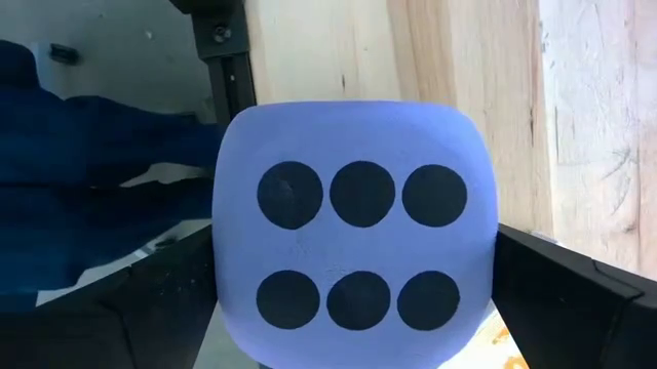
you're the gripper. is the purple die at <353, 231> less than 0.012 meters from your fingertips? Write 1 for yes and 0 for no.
0
